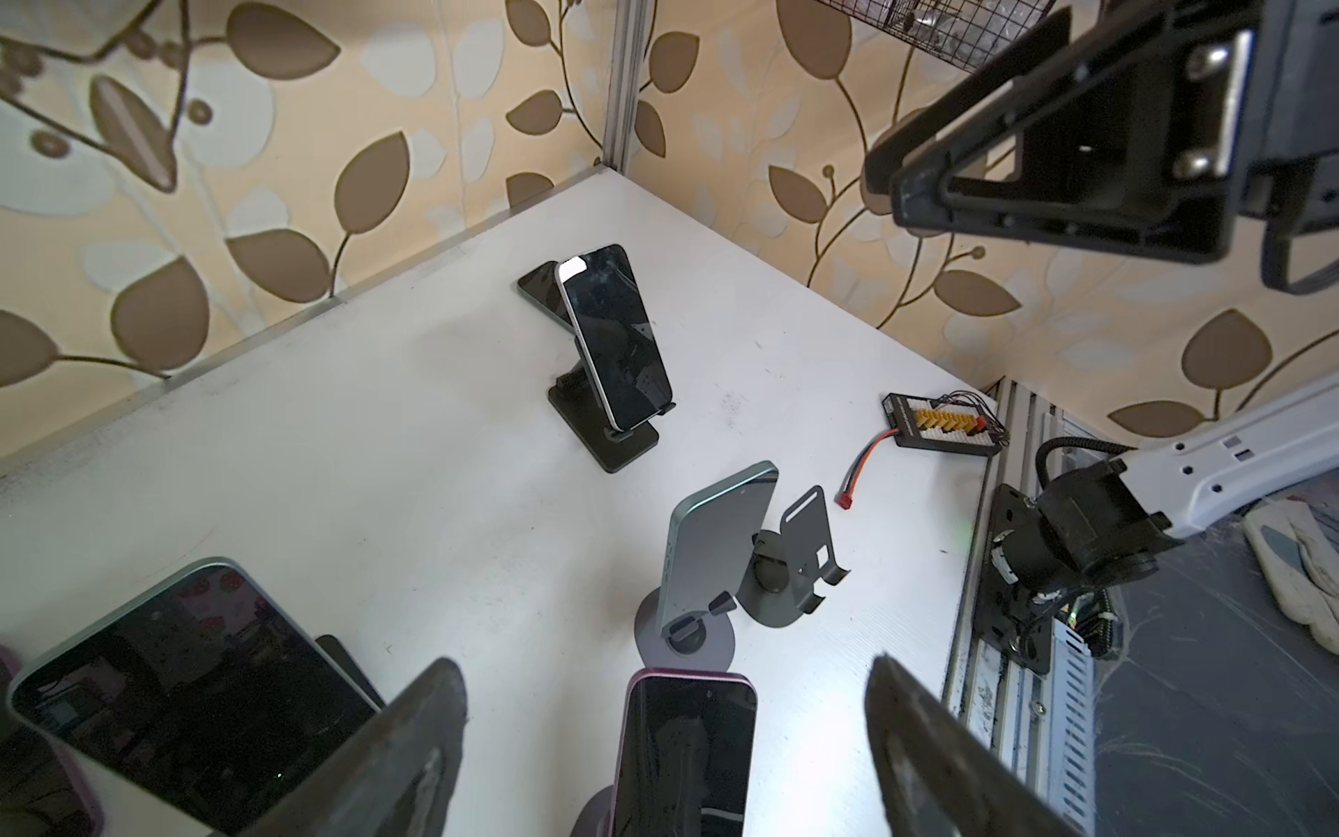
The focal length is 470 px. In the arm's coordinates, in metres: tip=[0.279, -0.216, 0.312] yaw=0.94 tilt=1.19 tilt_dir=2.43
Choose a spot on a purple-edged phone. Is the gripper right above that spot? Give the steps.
Purple-edged phone: at (684, 754)
Where the gripper would land: (583, 793)
Gap right in the picture ≈ 0.044 m
Gap up in the picture ≈ 0.010 m
Picture right, in the arm's axes = (cos(yaw), sin(yaw)) = (cos(0.94), sin(0.94)) = (0.590, 0.808)
Picture up, in the arm's axes = (-sin(yaw), cos(yaw)) = (-0.808, 0.590)
Move = gap right × picture right + gap up × picture up = 0.044 × (0.590, 0.808) + 0.010 × (-0.808, 0.590) = (0.018, 0.041) m
New position = tip + move = (0.279, -0.216) + (0.018, 0.041) = (0.297, -0.175) m
Distance to move = √(0.018² + 0.041²) = 0.045 m
Lined up (within 0.02 m)? 0.045 ≥ 0.02, so no
